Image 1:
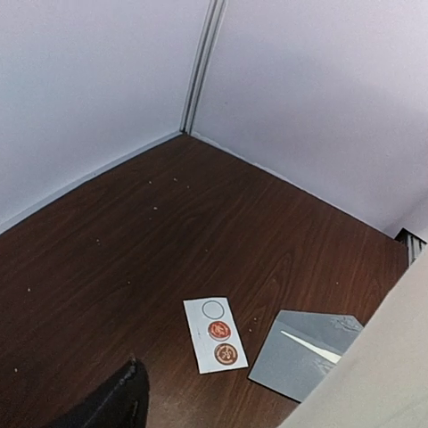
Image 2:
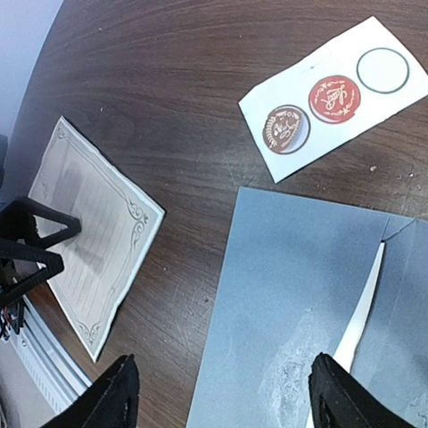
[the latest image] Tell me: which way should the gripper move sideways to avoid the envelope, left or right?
left
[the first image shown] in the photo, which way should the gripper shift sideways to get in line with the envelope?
right
